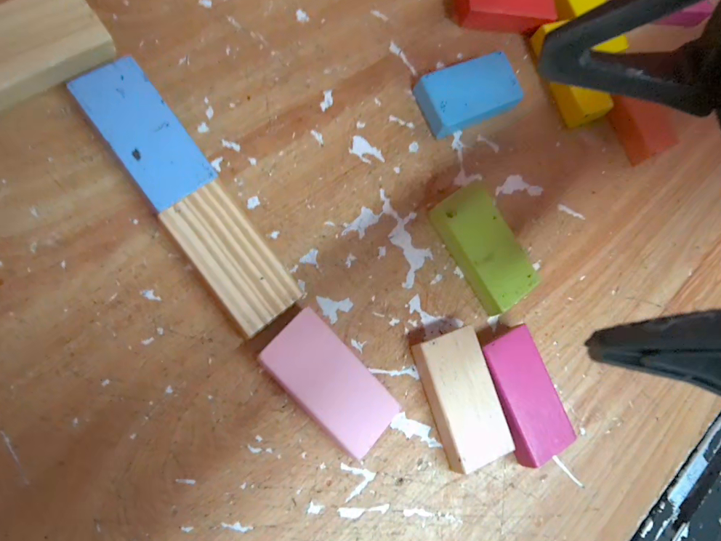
Check the length of the blue block seen at (x=119, y=99). Answer in centimetres. Round it. Say it as you would aloud. -> Six centimetres.
Need the magenta block seen at (x=541, y=427)'s length. Answer in centimetres. Round it. Say it as you would aloud. -> Six centimetres.
How much jaw opening does the blue block seen at (x=119, y=99) require in centimetres? Round it. Say it as you would aloud. -> Three centimetres.
Quick check: width of the magenta block seen at (x=541, y=427) in centimetres? Round it. Say it as you would aloud. -> Three centimetres.
